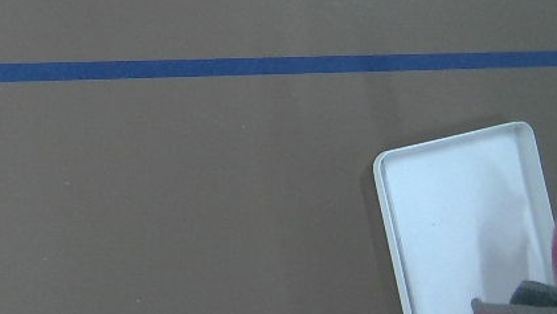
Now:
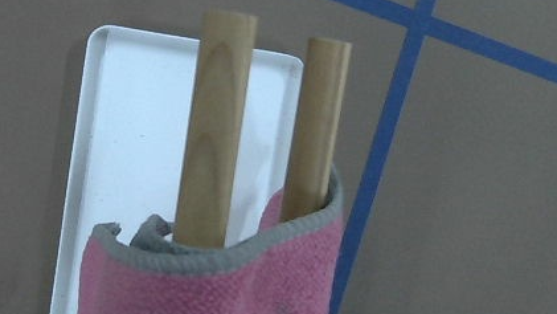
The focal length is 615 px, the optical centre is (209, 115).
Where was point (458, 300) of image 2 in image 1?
out of view
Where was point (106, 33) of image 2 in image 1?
[383, 159]
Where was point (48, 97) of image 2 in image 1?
[358, 222]
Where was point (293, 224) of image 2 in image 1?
out of view
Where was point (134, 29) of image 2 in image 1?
[398, 146]
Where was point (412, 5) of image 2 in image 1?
out of view
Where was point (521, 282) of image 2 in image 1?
out of view
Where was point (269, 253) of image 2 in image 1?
out of view
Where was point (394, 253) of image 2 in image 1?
out of view
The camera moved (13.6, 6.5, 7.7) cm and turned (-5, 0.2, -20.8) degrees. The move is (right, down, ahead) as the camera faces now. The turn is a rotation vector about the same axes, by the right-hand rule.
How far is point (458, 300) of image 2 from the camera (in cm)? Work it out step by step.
In image 1: out of view, so can't triangulate
Depth by eye ≈ 33.4 cm
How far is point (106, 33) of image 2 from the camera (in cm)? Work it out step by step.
In image 1: (383, 159)
Lens distortion: small
Without the rotation = (383, 159) rotated by (5, -0.2, 20.8) degrees = (362, 164)
Parallax in x = 362 - 106 = 256 px
Pixels from centre = 362 - 209 = 153 px
Depth = (focal length · move right - pixels from centre · move ahead) / parallax = (615 · 13.6 - 153 · 7.7) / 256 = (8364 - 1178.1) / 256 = 7185.9 / 256 = 28.1 cm
